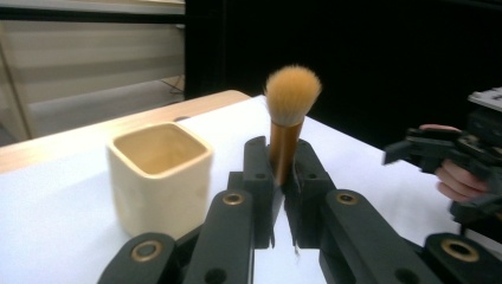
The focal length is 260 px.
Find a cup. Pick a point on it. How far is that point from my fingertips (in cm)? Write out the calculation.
Where the fingertips would meet: pixel (274, 156), depth ≈ 11.2 cm
Cup: pixel (159, 155), depth ≈ 30.3 cm
Forward = object depth - fingertip depth = 30.3 - 11.2 = 19.1 cm
Right of the fingertips ≈ -11.9 cm
Down from the fingertips ≈ 1.0 cm
Straight-line distance = √(forward² + right² + down²) = √(19.1² + (-11.9)² + 1.0²) = 22.5 cm
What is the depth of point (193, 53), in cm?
140.3
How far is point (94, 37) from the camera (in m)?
1.32
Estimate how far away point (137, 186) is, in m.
0.22
